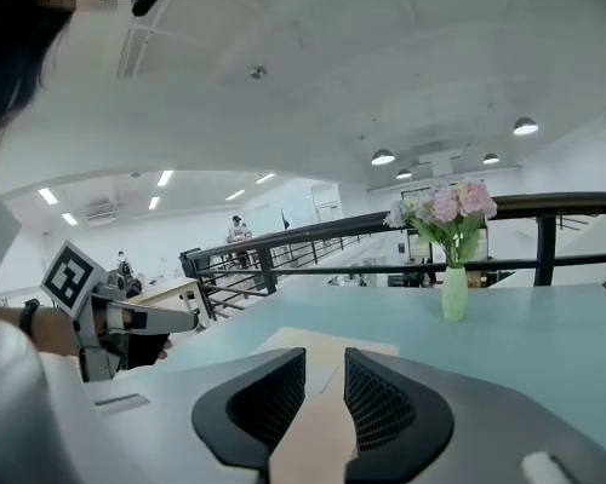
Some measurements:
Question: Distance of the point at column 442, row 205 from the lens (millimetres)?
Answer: Its depth is about 251 millimetres.

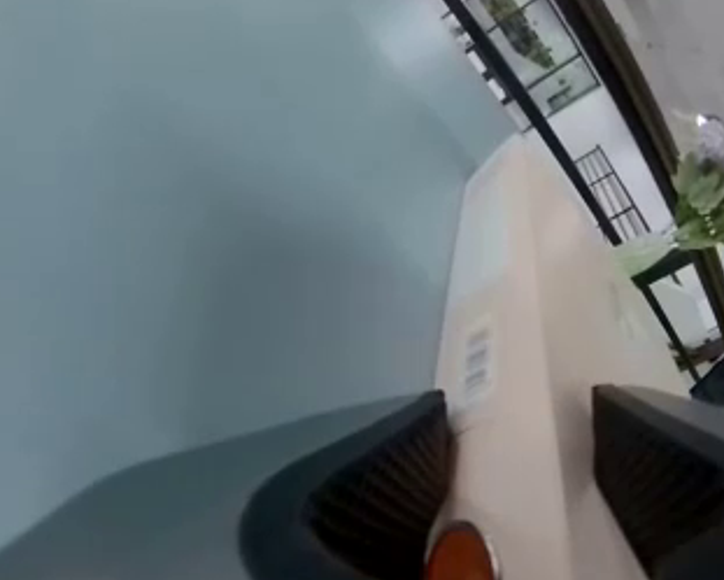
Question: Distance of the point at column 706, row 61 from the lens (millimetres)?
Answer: Its depth is about 2466 millimetres.

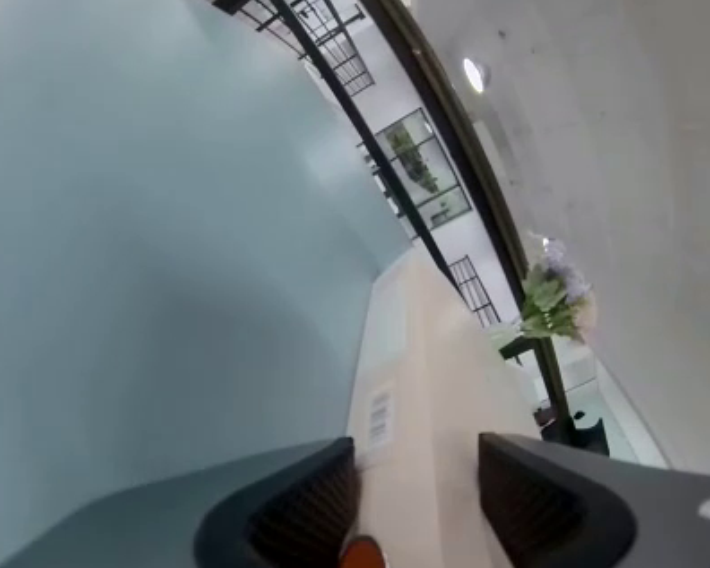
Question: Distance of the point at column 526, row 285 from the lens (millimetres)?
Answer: Its depth is about 472 millimetres.

